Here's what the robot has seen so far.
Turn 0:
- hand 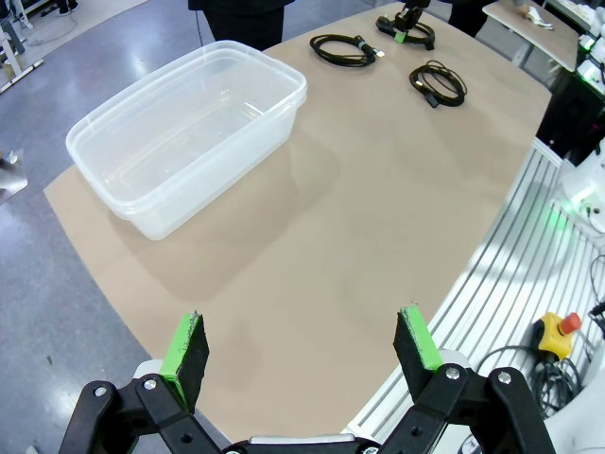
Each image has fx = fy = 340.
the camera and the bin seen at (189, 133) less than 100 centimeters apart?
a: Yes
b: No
a: Yes
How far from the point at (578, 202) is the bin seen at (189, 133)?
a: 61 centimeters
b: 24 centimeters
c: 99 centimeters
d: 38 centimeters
c: 99 centimeters
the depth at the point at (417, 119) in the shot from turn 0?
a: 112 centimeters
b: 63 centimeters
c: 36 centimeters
b: 63 centimeters
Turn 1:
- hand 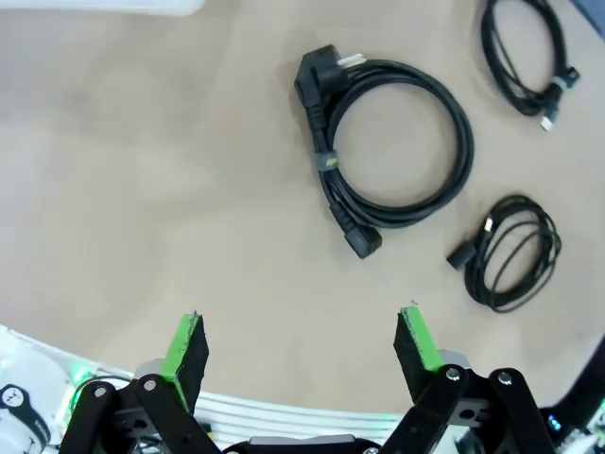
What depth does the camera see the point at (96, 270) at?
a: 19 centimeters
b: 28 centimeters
b: 28 centimeters
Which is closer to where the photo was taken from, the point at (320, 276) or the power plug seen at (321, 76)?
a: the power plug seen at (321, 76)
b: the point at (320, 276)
a: the power plug seen at (321, 76)
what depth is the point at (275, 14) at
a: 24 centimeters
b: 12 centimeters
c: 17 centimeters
a: 24 centimeters
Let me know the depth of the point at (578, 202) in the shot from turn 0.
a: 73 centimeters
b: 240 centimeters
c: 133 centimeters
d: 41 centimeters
a: 73 centimeters
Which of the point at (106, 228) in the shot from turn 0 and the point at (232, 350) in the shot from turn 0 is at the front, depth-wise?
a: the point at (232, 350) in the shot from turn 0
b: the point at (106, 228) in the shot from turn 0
a: the point at (232, 350) in the shot from turn 0
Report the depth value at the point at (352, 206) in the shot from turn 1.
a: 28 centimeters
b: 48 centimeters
a: 28 centimeters
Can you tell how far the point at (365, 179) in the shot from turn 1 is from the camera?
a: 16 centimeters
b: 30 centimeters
b: 30 centimeters
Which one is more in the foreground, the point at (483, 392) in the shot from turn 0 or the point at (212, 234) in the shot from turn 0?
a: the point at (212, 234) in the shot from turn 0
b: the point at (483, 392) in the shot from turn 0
b: the point at (483, 392) in the shot from turn 0
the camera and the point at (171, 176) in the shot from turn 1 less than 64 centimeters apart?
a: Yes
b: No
a: Yes
